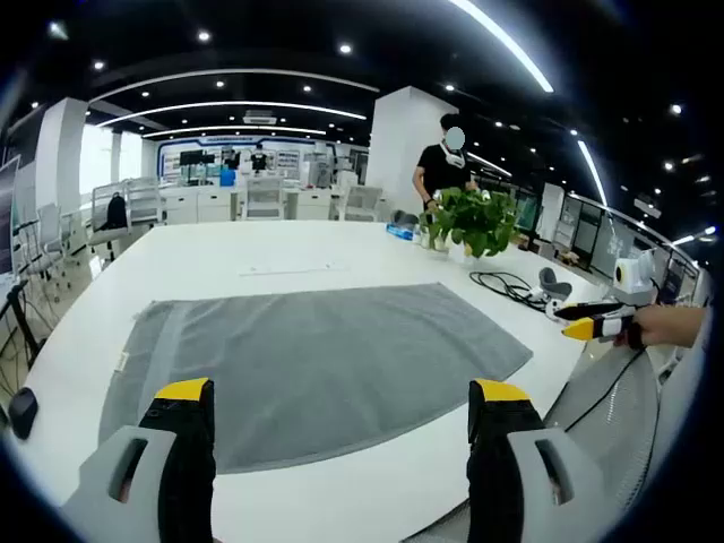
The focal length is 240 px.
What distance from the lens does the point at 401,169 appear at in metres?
3.136

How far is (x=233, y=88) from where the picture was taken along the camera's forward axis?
126.84 inches

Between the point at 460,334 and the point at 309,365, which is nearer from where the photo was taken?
the point at 309,365

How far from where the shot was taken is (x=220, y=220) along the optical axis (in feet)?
7.820

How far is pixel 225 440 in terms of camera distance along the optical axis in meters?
0.180

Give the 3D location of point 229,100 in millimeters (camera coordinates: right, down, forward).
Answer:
(-2629, -3734, 3587)

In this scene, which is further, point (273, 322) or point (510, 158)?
point (510, 158)

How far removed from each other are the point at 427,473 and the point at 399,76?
4.231 meters

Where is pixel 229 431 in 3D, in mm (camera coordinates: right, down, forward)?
(-132, 169, 192)

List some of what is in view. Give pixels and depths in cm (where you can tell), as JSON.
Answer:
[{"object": "black shirt", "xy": [444, 167], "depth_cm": 160.7}, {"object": "coiled black cable", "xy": [503, 285]}, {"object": "green leafy potted plant", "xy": [473, 221], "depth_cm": 73.3}, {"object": "large white table", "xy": [249, 255], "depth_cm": 65.6}, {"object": "grey rectangular terry towel", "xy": [322, 368], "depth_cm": 31.3}]

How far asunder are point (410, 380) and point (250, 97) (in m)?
5.706

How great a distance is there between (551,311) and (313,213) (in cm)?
267.5

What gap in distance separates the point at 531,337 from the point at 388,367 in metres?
0.375

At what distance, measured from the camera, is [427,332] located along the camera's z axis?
422 mm

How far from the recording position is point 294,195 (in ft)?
8.871

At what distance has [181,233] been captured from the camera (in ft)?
2.570

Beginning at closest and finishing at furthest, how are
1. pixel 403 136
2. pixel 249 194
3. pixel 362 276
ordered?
pixel 362 276
pixel 249 194
pixel 403 136

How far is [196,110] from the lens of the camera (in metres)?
3.813
